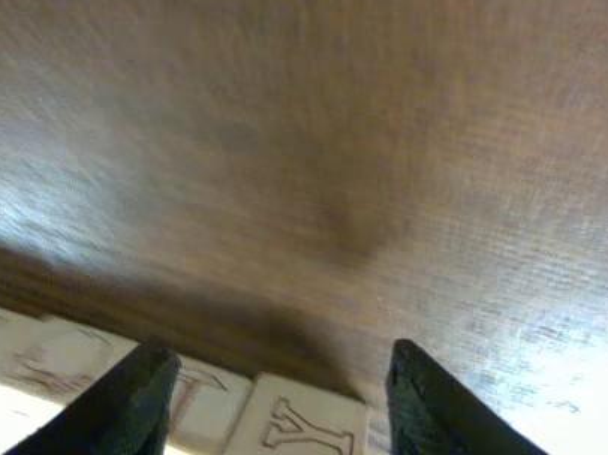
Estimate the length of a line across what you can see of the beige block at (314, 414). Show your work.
Real span ≈ 3.2 cm
Edge pixels: (243, 414), (367, 414)
Apparent span = 367 - 243 = 124 px
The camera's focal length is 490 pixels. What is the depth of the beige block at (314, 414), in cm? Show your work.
Distance = focal length × real span / apparent span = 490 × 3.2 / 124 = 12.6 cm
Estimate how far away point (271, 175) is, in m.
0.12
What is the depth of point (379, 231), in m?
0.12
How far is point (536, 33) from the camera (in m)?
0.10
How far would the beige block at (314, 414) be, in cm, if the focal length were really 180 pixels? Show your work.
Distance = focal length × real span / apparent span = 180 × 3.2 / 124 = 4.6 cm
